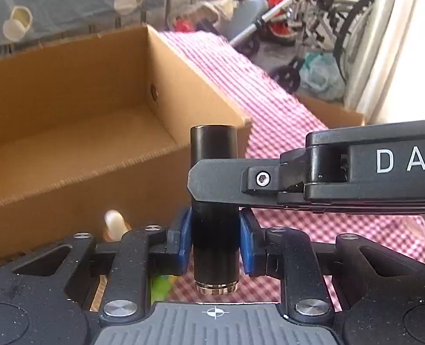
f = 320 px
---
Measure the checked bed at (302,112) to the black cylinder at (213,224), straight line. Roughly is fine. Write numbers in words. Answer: thirty-four centimetres
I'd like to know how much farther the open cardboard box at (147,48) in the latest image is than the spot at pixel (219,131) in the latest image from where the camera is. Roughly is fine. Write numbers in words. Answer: twenty-three centimetres
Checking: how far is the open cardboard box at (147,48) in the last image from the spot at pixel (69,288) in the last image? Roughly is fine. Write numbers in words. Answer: thirty-four centimetres
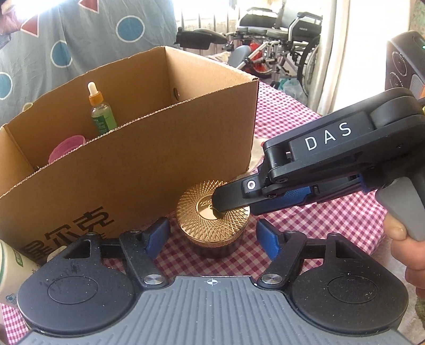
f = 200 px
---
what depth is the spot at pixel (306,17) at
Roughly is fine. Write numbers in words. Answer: seventy-nine centimetres
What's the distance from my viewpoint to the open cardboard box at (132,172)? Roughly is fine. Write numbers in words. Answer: thirteen centimetres
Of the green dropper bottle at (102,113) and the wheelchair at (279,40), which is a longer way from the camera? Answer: the wheelchair
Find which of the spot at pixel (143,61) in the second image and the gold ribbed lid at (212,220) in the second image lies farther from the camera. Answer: the spot at pixel (143,61) in the second image
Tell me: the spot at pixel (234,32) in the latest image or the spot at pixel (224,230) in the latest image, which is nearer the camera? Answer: the spot at pixel (224,230) in the latest image
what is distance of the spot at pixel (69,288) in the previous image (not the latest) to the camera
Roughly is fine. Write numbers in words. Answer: seven centimetres
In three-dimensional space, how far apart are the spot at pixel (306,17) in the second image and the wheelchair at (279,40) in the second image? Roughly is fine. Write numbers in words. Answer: twenty-five centimetres
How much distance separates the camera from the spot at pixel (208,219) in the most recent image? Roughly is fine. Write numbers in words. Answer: fourteen centimetres
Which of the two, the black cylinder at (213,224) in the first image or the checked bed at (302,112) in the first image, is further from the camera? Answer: the checked bed
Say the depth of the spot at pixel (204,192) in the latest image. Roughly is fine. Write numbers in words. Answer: sixteen centimetres
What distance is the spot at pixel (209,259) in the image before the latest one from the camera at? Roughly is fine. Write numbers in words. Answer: thirteen centimetres
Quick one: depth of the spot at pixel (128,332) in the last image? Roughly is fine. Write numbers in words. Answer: four centimetres
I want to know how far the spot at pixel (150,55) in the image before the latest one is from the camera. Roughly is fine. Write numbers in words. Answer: thirty-six centimetres
